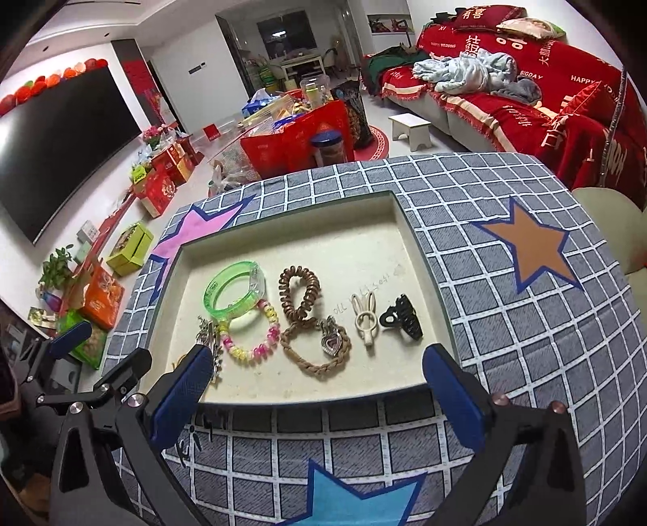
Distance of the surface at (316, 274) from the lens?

Roughly 259 mm from the viewpoint.

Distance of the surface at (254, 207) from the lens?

Roughly 387 mm from the viewpoint.

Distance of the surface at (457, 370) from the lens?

Roughly 78 mm from the viewpoint.

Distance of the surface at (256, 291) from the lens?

Roughly 241 mm from the viewpoint.

